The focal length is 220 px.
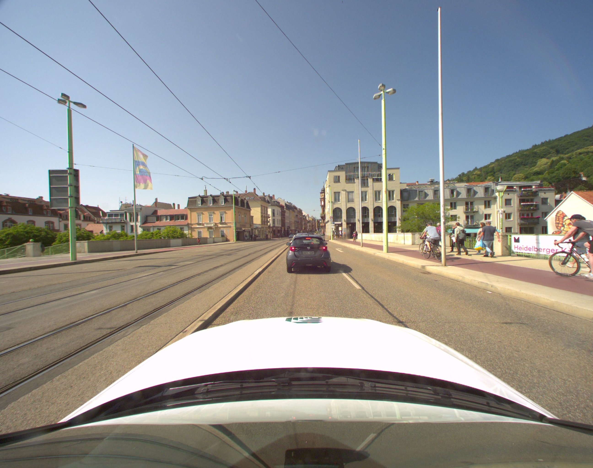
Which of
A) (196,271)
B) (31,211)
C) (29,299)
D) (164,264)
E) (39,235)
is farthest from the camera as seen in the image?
(31,211)

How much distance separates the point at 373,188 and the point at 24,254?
48.7 meters

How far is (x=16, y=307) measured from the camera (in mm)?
4866

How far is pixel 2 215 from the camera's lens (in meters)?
55.3

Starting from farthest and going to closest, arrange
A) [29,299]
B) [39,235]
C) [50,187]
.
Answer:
[39,235], [50,187], [29,299]

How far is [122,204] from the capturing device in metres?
78.4

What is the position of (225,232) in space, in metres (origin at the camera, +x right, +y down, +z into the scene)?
(-16.95, -0.12, 50.28)

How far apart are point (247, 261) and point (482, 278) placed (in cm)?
994

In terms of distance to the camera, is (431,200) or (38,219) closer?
(431,200)

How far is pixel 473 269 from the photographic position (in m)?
7.60

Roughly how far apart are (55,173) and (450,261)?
24304mm

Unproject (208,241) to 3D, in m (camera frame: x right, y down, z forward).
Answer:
(-17.40, 1.58, 41.96)

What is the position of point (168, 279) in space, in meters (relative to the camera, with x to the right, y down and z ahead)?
(-4.48, 1.56, 7.52)

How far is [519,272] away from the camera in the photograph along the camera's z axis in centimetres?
682

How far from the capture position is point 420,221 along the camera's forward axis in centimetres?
3857

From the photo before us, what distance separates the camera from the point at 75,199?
15087 millimetres

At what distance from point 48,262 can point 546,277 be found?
79.6ft

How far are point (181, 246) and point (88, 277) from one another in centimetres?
2544

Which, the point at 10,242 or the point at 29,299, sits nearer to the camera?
the point at 29,299

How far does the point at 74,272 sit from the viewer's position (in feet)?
33.9

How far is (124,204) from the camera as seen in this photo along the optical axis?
3088 inches

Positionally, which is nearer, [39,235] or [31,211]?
[39,235]

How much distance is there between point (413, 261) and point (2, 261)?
25374 millimetres
